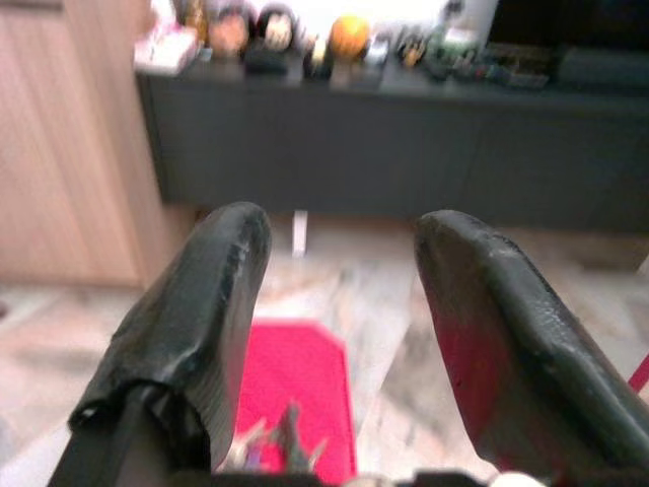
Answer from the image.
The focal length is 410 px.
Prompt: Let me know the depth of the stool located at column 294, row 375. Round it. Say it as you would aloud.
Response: forty-three centimetres

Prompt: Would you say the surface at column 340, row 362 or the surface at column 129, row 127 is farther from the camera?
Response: the surface at column 129, row 127

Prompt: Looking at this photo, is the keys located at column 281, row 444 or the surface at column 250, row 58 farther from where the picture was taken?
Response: the surface at column 250, row 58

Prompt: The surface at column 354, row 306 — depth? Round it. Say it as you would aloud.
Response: one hundred thirteen centimetres

